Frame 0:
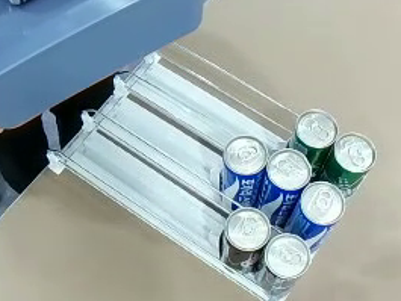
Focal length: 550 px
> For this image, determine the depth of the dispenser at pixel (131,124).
79.2 cm.
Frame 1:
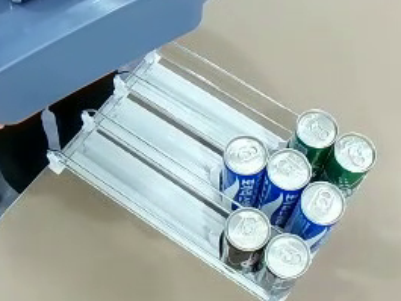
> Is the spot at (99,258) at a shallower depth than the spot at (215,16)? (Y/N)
Y.
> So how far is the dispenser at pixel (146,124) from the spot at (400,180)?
38.2 cm.
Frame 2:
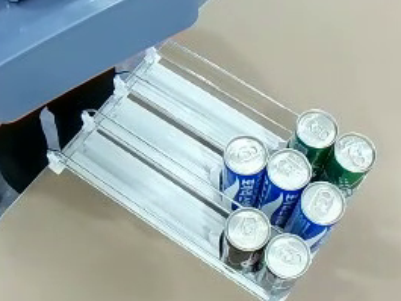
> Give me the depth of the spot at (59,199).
74.6 cm.
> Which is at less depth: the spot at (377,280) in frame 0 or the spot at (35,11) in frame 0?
The spot at (35,11) in frame 0.
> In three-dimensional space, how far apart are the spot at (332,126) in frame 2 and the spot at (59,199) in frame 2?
38.3 cm.
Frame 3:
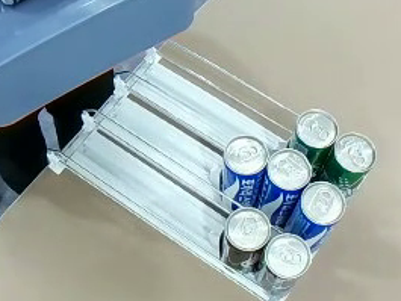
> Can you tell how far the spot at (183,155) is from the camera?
77.1 cm.
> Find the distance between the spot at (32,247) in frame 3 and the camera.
71.5 cm.
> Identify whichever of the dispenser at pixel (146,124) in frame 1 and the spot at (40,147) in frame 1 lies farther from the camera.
The spot at (40,147) in frame 1.
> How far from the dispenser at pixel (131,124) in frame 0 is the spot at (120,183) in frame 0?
9.4 cm.
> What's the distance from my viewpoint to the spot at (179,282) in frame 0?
69.7 cm.
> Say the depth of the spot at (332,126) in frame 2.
64.0 cm.
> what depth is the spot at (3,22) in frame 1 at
57.3 cm.
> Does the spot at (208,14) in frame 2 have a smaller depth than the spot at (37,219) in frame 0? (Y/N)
N.
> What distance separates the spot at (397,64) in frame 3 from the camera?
85.1 cm.
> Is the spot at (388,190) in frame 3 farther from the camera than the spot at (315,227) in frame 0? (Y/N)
Y.
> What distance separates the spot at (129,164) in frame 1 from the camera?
76.5 cm.
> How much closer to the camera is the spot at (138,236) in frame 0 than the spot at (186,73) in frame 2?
11.0 cm.
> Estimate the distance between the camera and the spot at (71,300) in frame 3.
68.4 cm.
